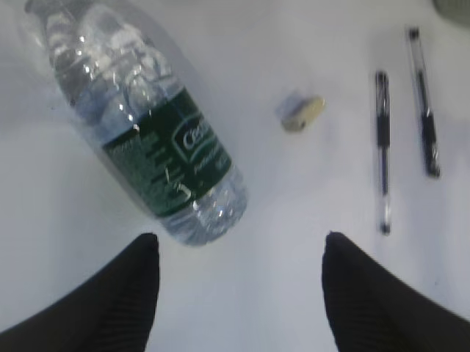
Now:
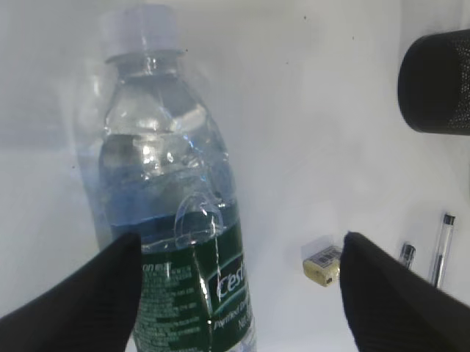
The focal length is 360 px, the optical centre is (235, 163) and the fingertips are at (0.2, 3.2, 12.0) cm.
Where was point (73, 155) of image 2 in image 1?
[49, 98]
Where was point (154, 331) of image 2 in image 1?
[154, 190]
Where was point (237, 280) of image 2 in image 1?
[200, 133]
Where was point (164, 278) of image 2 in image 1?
[140, 148]
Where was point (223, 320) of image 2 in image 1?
[200, 165]
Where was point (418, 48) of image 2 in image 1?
out of view
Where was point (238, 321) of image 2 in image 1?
[215, 164]
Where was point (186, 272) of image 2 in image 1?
[153, 137]
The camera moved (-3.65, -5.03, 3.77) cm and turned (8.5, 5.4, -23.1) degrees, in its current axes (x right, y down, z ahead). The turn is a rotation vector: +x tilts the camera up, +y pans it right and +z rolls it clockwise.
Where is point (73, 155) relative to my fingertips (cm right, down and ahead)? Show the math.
Match in image 1: (49, 98)
Lens distortion: small
Without the rotation = (49, 98) rotated by (-8.5, -5.4, 23.1) degrees = (43, 73)
Shift in y = 73 - 155 = -82 px
Pixels from centre = 73 - 163 = -90 px
Depth = (focal length · move down - pixels from centre · move ahead) / shift = (360 · (-5.03) - (-90) · 3.77) / (-82) = (-1810.8 - (-339.3)) / (-82) = -1471.5 / (-82) = 17.9 cm
Right of the camera = (x - centre x) · depth / focal length = (73 - 235) · 17.9 / 360 = -8.1 cm
Down from the camera = (y - centre y) · depth / focal length = (155 - 163) · 17.9 / 360 = -0.4 cm
From the fingertips = (right, down, depth) - fingertips = (-8.1, -0.4, 17.9) - (0.2, 3.2, 12.0) = (-8.3, -3.6, 5.9) cm
Between the fingers? no
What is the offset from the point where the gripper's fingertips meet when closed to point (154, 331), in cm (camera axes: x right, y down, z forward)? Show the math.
Match in image 1: (154, 190)
Lens distortion: small
Without the rotation = (154, 190) rotated by (-8.5, -5.4, 23.1) degrees = (102, 202)
Shift in y = 202 - 331 = -129 px
Pixels from centre = 202 - 163 = 39 px
Depth = (focal length · move down - pixels from centre · move ahead) / shift = (360 · (-5.03) - 39 · 3.77) / (-129) = (-1810.8 - 147.03) / (-129) = -1957.83 / (-129) = 15.2 cm
Right of the camera = (x - centre x) · depth / focal length = (154 - 235) · 15.2 / 360 = -3.4 cm
Down from the camera = (y - centre y) · depth / focal length = (331 - 163) · 15.2 / 360 = 7.1 cm
From the fingertips = (right, down, depth) - fingertips = (-3.4, 7.1, 15.2) - (0.2, 3.2, 12.0) = (-3.6, 3.9, 3.2) cm
Between the fingers? no
